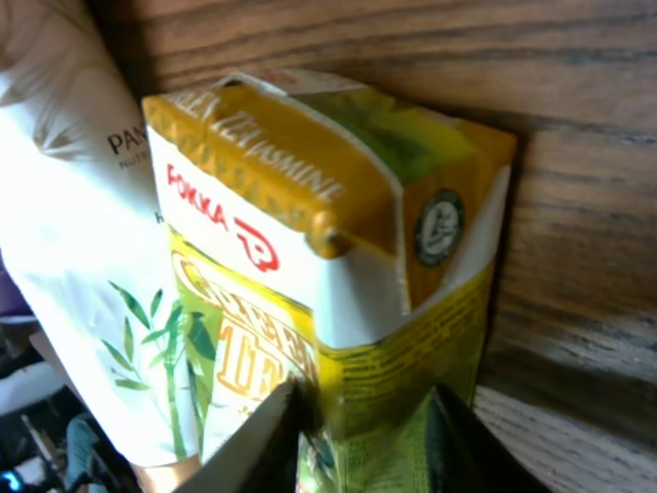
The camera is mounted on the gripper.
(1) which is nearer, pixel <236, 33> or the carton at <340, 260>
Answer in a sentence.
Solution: In this photo, of pixel <236, 33> and the carton at <340, 260>, the one closer to the camera is the carton at <340, 260>.
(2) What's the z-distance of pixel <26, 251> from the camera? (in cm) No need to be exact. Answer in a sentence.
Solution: Along the camera's viewing axis, pixel <26, 251> is 15cm out.
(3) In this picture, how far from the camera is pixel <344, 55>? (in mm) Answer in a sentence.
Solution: The camera is separated from pixel <344, 55> by 90mm.
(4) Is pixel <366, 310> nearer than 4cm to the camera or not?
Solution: no
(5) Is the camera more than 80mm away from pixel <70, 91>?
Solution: yes
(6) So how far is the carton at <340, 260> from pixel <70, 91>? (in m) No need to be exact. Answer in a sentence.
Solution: The actual distance between the carton at <340, 260> and pixel <70, 91> is close to 0.11m.
